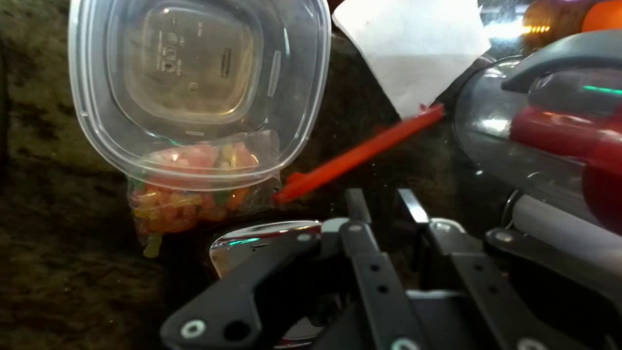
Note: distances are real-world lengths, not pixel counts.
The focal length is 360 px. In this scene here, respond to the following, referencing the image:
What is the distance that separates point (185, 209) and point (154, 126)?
80 mm

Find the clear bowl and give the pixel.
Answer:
[195, 74]

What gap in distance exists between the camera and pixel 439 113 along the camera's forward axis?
0.439 meters

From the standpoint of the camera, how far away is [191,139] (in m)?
0.303

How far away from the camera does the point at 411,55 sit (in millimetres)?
394

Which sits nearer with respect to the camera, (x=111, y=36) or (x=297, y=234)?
(x=297, y=234)

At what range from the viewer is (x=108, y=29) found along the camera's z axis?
8.84 inches

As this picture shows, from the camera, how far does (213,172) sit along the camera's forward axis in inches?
9.91

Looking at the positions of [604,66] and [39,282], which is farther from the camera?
[39,282]

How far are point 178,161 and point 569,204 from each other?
38.6 cm

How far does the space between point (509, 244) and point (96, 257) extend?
1.094 feet

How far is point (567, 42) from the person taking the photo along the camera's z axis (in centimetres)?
29.8

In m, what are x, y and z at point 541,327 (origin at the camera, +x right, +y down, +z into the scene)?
(0.047, 0.031, 0.074)

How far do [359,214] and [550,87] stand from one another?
31.5 centimetres

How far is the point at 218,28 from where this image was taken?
293 mm

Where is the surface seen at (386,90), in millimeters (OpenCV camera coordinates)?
(80, -95, 393)

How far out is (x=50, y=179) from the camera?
0.929ft

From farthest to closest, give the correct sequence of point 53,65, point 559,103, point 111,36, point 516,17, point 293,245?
point 516,17, point 559,103, point 53,65, point 111,36, point 293,245
